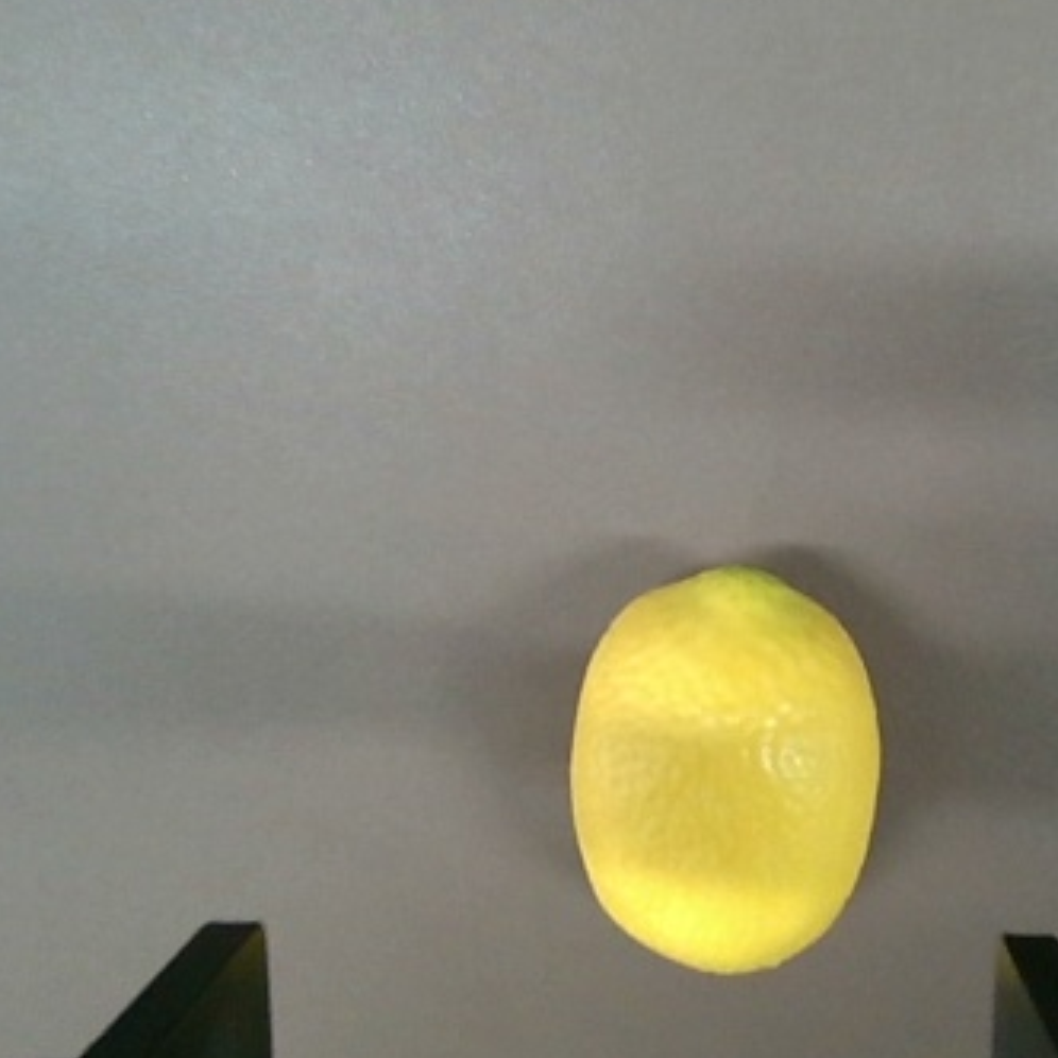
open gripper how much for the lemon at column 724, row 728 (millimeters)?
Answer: Around 60 millimeters, I'd say.
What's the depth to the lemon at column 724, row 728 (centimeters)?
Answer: Depth: 22.6 centimeters.
